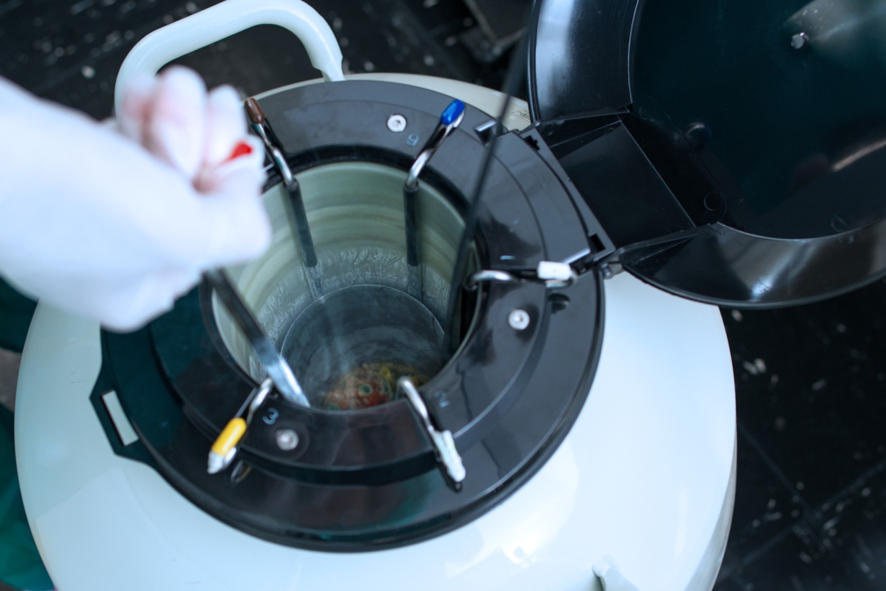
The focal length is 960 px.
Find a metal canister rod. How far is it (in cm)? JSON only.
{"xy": [411, 194], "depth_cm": 62.5}
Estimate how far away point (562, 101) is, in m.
0.686
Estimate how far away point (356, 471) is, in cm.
54.5
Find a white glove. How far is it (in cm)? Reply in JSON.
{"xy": [62, 188], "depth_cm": 43.1}
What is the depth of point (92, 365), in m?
0.634
